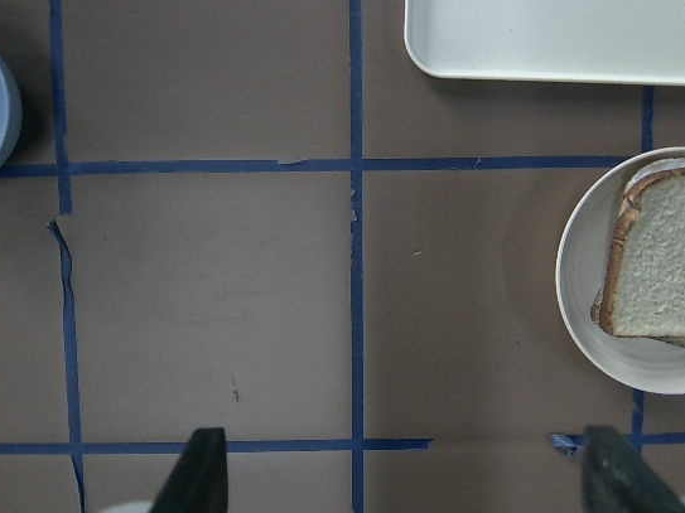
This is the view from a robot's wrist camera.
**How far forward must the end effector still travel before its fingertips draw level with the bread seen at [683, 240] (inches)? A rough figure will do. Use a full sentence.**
The gripper's remaining advance to be level with the bread seen at [683, 240] is 11 in.

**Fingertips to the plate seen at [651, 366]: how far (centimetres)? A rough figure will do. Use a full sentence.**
The gap from the gripper tips to the plate seen at [651, 366] is around 40 cm.

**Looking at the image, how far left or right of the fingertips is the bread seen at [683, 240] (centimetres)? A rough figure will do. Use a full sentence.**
The sideways correction needed to align the end effector with the bread seen at [683, 240] is 23 cm right.

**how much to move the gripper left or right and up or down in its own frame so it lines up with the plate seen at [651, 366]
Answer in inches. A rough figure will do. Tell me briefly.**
You'd move 9 in right and 4 in down.

